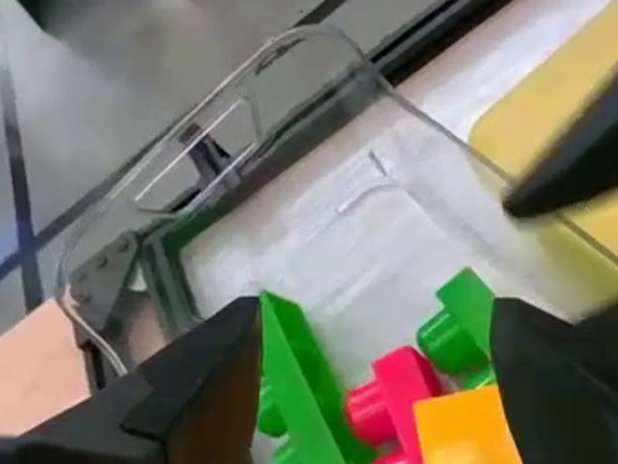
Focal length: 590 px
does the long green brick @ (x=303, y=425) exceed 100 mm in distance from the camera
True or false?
true

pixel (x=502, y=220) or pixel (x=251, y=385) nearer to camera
The closer one is pixel (x=251, y=385).

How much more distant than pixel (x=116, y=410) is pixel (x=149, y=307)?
289 mm.

